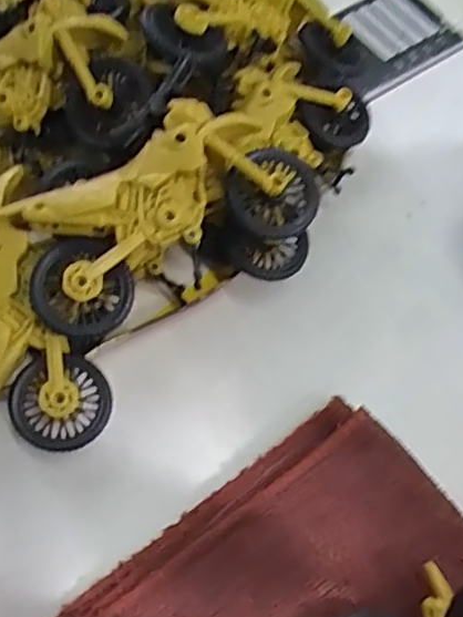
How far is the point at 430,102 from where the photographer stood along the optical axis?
35.5 cm

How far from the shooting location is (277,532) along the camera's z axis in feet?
0.779

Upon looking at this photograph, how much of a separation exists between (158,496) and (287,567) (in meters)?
0.058

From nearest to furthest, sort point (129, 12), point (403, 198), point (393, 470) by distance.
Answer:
point (393, 470) → point (129, 12) → point (403, 198)

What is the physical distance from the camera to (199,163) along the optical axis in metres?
0.243

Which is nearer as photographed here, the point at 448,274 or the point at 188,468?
the point at 188,468

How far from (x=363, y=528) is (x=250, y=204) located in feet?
0.452

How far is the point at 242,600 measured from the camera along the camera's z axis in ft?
0.745

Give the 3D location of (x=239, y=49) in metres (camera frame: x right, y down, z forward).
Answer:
(0.004, -0.118, 0.292)

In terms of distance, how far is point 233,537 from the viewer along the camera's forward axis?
0.235 meters

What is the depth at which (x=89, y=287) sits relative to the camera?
23.1 centimetres

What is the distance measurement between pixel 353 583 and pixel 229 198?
15.9 centimetres

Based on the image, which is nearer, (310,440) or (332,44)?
(310,440)

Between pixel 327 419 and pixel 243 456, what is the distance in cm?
3.9

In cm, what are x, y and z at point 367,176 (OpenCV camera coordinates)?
(7.1, -6.8, 32.8)

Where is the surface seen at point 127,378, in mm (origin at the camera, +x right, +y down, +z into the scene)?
(-45, 31, 270)

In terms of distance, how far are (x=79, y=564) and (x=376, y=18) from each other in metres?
0.348

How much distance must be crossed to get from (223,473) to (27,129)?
16.8 centimetres

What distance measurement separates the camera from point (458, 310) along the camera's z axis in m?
0.287

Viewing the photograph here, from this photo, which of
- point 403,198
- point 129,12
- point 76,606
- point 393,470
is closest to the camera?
point 76,606

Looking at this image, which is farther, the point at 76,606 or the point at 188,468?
the point at 188,468

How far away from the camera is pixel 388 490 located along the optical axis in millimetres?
246

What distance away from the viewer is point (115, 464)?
25.2 cm
